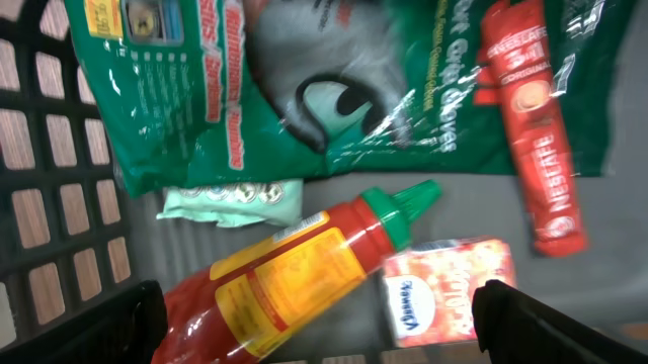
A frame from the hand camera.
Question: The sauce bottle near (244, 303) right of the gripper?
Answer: no

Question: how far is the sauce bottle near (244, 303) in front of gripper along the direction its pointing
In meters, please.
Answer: 0.049

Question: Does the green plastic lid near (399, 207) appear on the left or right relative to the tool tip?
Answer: right

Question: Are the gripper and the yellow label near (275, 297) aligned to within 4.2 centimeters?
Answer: no

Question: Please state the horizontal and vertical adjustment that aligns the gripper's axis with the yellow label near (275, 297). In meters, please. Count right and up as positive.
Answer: (-0.024, -0.052)

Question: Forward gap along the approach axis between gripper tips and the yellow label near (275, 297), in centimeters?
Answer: 5.1

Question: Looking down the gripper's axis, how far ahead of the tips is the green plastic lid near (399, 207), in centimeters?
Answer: 8.5

